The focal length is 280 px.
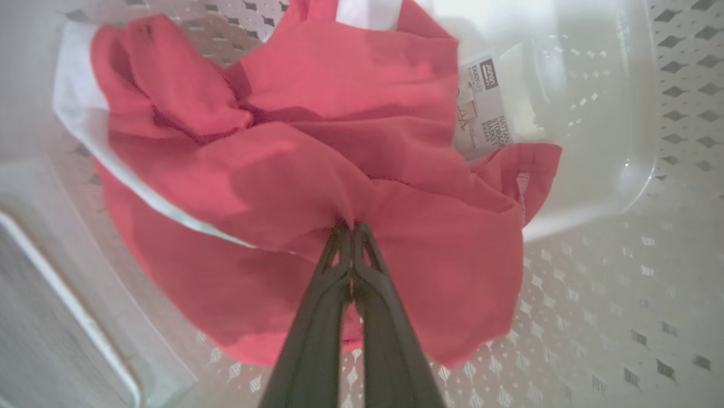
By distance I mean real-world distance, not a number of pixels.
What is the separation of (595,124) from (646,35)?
55 millimetres

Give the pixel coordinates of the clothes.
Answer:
(317,170)

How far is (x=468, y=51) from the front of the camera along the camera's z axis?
171mm

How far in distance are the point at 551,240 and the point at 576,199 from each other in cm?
3.2

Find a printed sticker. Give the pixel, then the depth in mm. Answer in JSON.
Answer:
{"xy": [482, 107], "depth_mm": 181}

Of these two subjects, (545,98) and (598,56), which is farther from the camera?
(545,98)

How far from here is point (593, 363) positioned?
0.135 m

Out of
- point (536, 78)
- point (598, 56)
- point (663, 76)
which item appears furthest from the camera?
point (536, 78)

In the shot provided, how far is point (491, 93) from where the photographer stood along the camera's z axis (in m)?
0.178

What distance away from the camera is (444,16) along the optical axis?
163 millimetres

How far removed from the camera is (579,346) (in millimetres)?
143

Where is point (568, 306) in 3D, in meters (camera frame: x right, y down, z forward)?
(0.120, 0.059, 0.162)

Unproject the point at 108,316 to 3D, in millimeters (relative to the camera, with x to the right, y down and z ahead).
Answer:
(-119, 53, 128)

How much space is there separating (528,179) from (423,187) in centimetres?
8.8

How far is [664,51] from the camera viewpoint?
0.112 m

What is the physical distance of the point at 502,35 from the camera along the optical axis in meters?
0.165

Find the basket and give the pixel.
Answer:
(597, 296)

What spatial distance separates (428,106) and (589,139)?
11.1 cm

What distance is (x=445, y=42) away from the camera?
0.477ft

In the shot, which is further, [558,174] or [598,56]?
[558,174]
